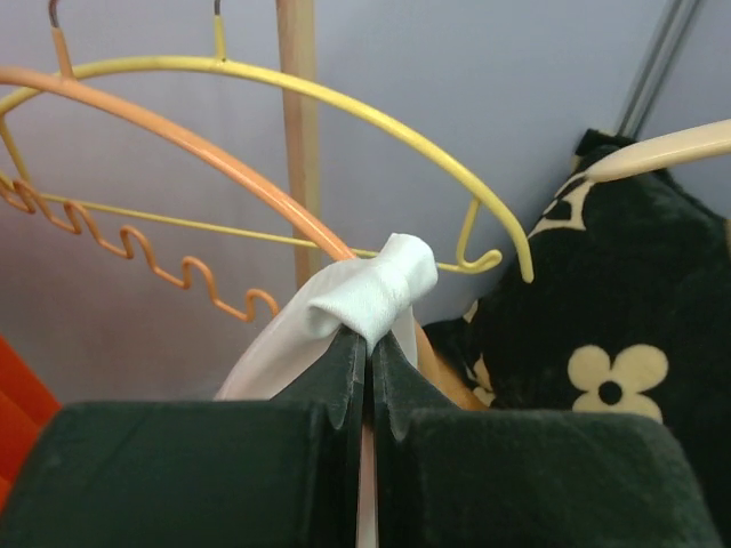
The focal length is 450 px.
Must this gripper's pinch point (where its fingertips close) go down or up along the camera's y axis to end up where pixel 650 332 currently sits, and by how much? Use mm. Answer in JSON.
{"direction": "down", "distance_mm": 35}

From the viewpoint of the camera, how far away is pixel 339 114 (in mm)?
481

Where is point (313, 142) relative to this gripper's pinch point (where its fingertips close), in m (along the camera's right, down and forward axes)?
(-0.039, -0.110, 0.151)

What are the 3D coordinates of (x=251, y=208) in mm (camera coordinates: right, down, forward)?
(-138, -80, 510)

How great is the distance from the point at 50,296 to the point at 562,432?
1.866ft

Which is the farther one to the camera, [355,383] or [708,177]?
[708,177]

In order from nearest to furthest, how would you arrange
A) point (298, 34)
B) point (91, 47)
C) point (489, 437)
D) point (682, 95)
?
point (489, 437), point (298, 34), point (91, 47), point (682, 95)

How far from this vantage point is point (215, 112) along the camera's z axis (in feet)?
1.42

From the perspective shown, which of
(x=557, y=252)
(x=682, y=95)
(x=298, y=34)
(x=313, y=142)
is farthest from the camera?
(x=682, y=95)

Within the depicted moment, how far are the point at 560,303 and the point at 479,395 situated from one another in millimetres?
214

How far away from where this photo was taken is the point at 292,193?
1.087 ft

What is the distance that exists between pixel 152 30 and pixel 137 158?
115mm

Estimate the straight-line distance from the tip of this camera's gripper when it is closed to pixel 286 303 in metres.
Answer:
0.48

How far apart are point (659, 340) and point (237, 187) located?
45.8 cm

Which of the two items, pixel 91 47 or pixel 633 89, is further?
pixel 633 89

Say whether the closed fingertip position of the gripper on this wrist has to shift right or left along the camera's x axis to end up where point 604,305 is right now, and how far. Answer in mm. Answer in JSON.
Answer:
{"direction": "right", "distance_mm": 248}

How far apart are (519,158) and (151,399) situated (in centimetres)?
61.7

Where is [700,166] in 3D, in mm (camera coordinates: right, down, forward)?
(434, -148, 582)

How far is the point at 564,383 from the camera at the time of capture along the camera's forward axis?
1.608 feet

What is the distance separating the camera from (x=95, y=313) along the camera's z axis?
1.662 feet

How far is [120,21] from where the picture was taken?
1.197ft

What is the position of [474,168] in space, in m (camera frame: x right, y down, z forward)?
(0.138, -0.148, 0.601)

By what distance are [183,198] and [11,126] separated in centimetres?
14.9

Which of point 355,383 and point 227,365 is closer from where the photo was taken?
point 355,383

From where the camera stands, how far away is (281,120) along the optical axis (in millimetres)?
460

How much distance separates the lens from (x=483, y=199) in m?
0.27

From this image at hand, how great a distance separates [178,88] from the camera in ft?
1.33
